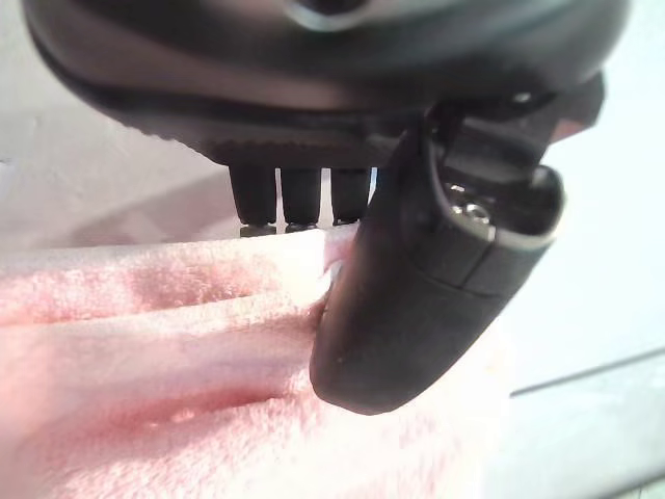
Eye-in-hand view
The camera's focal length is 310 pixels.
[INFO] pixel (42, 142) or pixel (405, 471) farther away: pixel (42, 142)
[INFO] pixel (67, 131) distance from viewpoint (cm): 16.8
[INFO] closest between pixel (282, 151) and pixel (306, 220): pixel (282, 151)
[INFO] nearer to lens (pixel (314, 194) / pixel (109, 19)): pixel (109, 19)
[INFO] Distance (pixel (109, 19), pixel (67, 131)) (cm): 17.0
